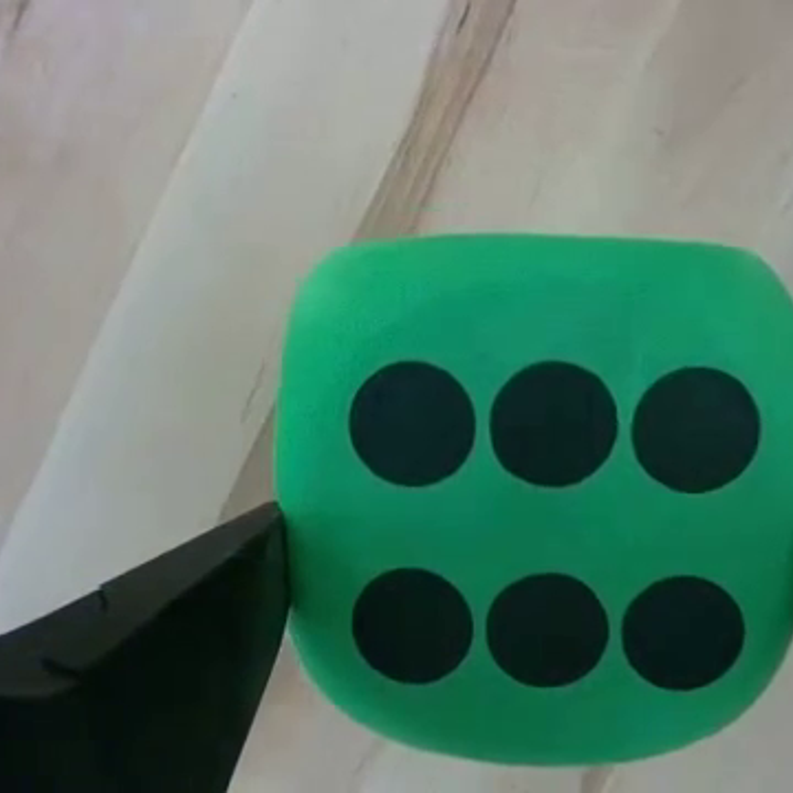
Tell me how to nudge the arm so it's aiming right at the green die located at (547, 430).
left: 0.1 cm / up: 1.9 cm
